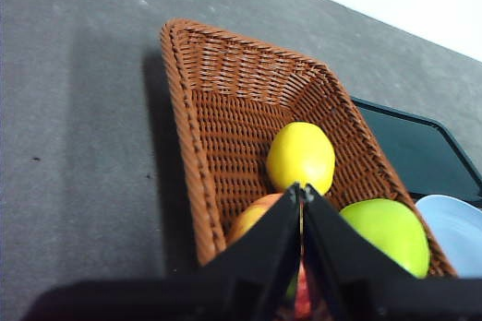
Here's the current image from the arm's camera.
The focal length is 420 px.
1. Side offset from my fingertips to the green fruit at pixel <385, 222>? (in centimetres)
5.8 to the right
2. Gripper needs to face the plate at pixel <480, 248>. What's the shift across and up/down? (in centimetres)
20.0 to the right / 23.6 down
3. Would a 20 centimetres advance of the TCP along its approach vector fall short of the basket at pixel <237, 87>? True or false?
True
4. In this wrist-cam shot, is the basket on the left or the right side of the fingers?
left
5. Please say distance from gripper finger tip until the lemon at pixel <301, 156>. (in centimetres) Just the number.
19.5
6. What is the forward (approach-axis) distance from the jaw tips to the green fruit at pixel <385, 222>? (in centimetres) Just the number.
12.8
